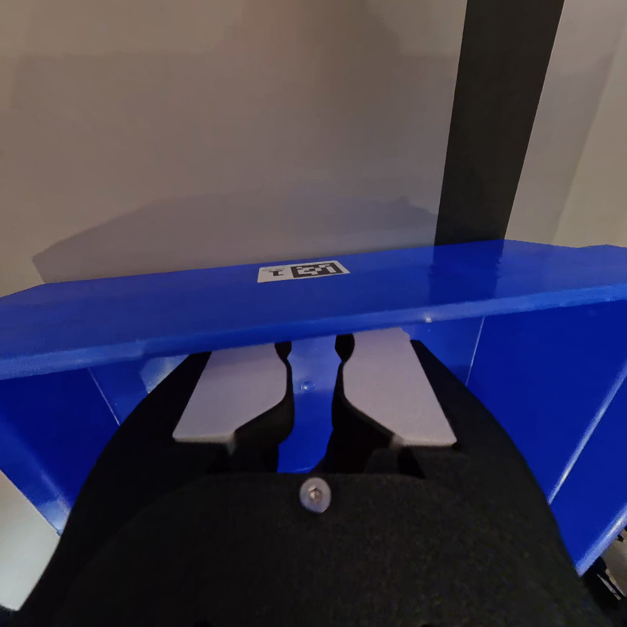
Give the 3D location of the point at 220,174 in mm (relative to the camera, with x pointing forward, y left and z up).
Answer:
(129, 46, 68)

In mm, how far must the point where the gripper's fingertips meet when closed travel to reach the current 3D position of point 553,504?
195

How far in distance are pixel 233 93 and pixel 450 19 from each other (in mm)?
102

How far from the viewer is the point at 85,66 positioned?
0.10m

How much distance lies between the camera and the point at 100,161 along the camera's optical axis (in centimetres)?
11.9

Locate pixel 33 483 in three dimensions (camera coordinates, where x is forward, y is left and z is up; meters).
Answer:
(0.128, 0.136, -0.083)

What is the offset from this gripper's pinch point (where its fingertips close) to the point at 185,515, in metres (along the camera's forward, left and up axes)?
(-0.097, 0.023, -0.046)

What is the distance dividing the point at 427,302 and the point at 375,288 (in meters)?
0.02

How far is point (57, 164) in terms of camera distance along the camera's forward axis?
0.385ft

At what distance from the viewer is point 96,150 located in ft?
0.39

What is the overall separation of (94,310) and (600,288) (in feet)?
0.46

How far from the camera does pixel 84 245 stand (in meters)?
0.13

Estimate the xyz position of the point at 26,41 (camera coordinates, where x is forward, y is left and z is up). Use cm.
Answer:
(10.0, 10.9, 10.3)

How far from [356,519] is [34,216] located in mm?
179

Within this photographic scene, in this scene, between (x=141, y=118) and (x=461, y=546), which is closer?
(x=461, y=546)

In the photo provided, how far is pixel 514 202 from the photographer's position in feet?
0.52

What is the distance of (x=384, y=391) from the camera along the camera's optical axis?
0.07 m

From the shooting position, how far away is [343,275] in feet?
0.34

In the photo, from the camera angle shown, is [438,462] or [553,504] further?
[553,504]

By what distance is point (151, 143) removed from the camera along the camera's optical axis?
0.12 meters

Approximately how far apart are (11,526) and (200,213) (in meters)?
0.29

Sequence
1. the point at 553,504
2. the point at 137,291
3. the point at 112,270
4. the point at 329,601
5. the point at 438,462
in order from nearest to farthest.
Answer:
1. the point at 329,601
2. the point at 438,462
3. the point at 137,291
4. the point at 112,270
5. the point at 553,504

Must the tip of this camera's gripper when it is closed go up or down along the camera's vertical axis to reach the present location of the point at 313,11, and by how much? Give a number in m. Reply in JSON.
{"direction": "up", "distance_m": 0.115}

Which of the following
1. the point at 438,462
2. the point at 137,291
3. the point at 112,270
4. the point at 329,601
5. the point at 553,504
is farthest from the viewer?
the point at 553,504

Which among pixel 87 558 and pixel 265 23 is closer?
pixel 87 558

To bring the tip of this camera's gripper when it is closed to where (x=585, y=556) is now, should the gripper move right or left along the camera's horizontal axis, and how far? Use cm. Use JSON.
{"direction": "right", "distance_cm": 15.2}

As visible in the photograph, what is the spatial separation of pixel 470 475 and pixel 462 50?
17.5 centimetres
